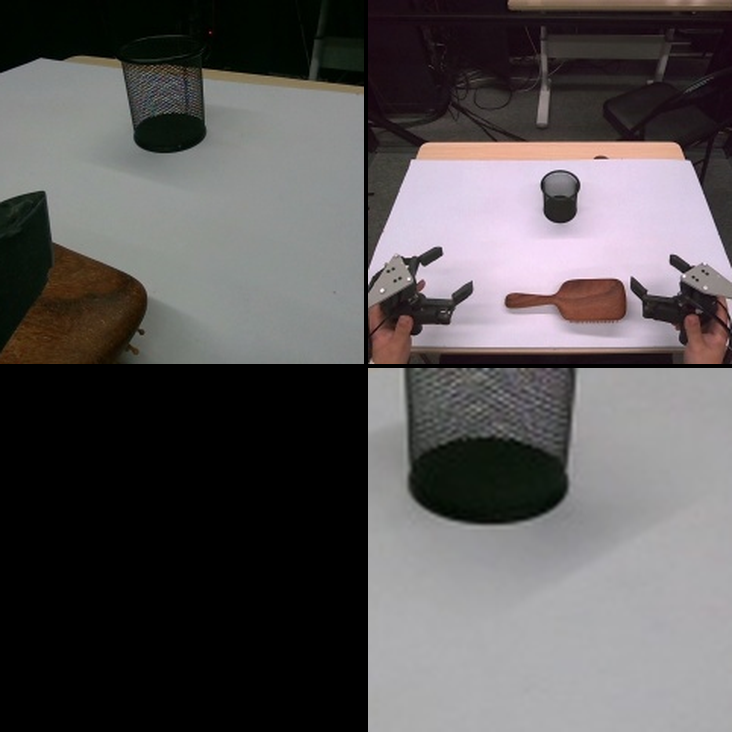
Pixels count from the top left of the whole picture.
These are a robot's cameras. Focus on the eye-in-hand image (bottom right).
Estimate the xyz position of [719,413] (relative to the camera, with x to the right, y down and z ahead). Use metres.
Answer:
(0.110, -0.089, 0.509)

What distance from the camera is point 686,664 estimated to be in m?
0.308

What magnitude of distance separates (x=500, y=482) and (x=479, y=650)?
0.319 feet

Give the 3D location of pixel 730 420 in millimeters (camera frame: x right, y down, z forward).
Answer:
(115, -82, 499)

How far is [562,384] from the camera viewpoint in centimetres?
36.4

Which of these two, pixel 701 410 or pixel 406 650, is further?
pixel 701 410

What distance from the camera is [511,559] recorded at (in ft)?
1.189

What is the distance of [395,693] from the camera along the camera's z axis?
28.8 centimetres

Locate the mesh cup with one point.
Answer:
(489,395)

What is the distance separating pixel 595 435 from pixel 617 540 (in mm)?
114

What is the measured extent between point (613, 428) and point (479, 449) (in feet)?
0.460

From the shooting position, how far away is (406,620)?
12.67 inches

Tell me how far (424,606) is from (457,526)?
61 mm

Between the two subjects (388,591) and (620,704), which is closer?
(620,704)

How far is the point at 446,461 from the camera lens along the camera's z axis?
14.71 inches

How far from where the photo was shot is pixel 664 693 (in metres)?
0.294

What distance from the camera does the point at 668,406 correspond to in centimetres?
51.6

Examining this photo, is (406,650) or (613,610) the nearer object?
(406,650)
